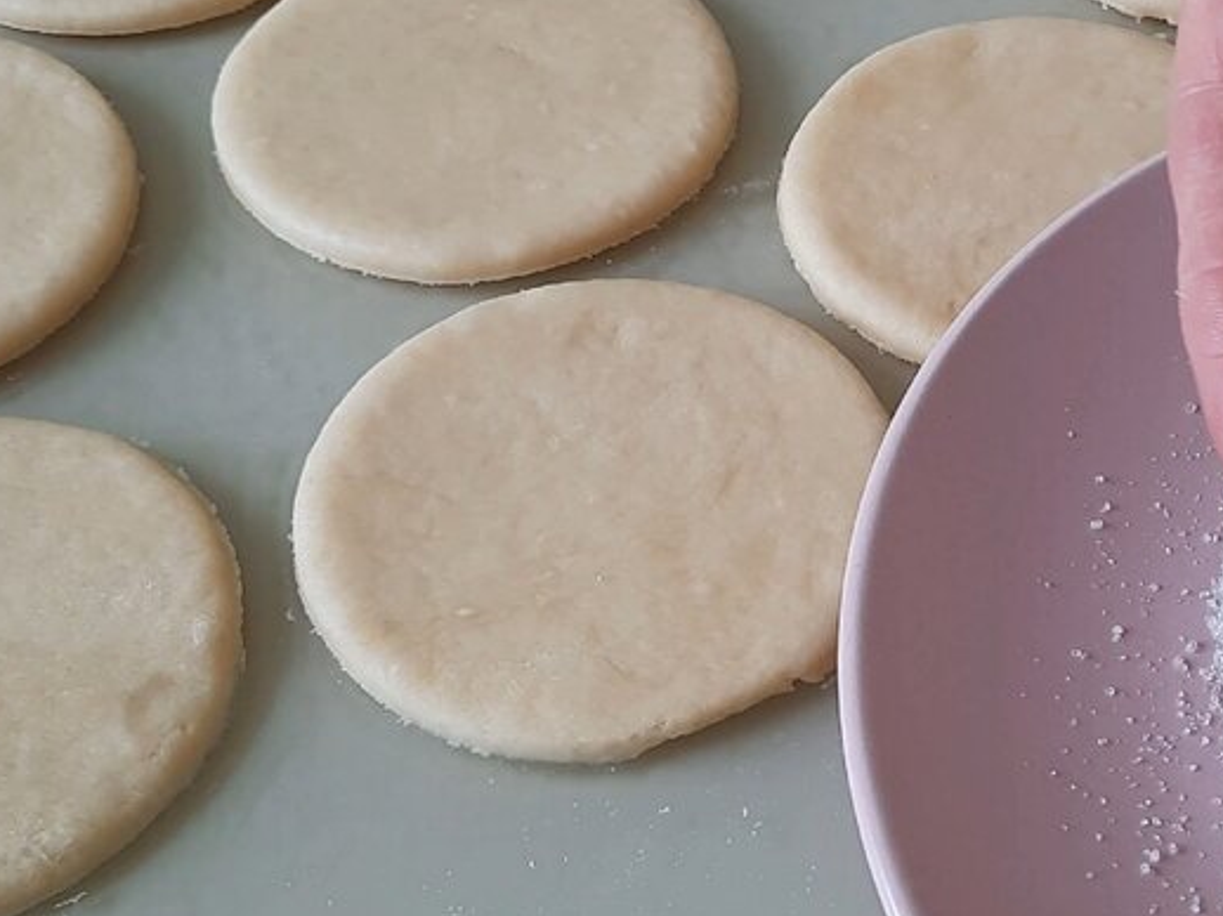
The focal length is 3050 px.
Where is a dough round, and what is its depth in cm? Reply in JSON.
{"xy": [589, 520], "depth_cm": 39.6}
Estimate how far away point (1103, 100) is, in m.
0.452
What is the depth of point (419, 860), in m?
0.368
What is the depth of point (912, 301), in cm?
42.4
